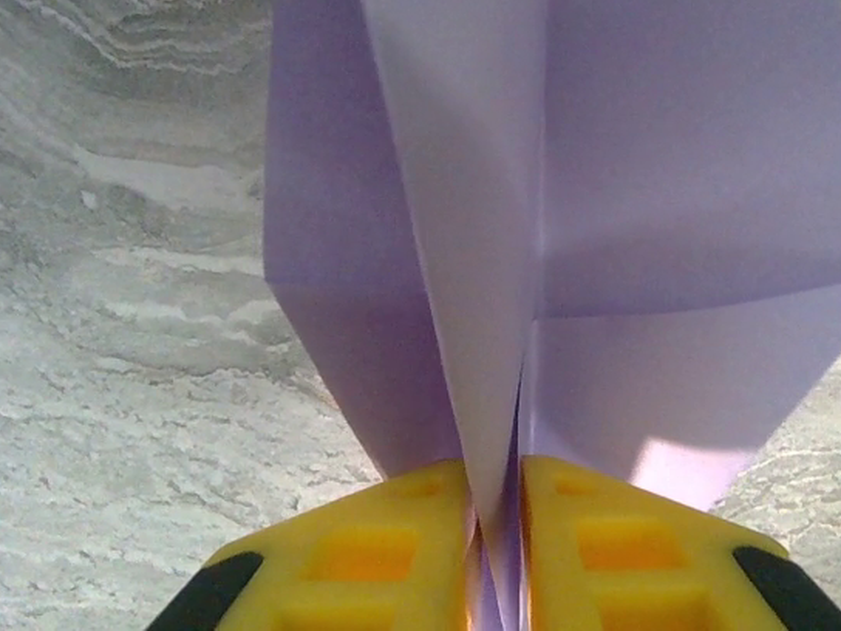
Input: How far past the fingertips, in the pointing direction, is the folded plane near column 602, row 167? Give it in mm. Tell me briefly.
Output: Approx. 24 mm.
Input: Where's the folded plane near column 602, row 167 relative to the claw, left or right? Tell me briefly.
Output: right
Input: State the up/down offset of the folded plane near column 602, row 167 from the gripper's pointing line in the gripper's frame. Give it in mm. Tell me briefly.
Output: You need 44 mm up.
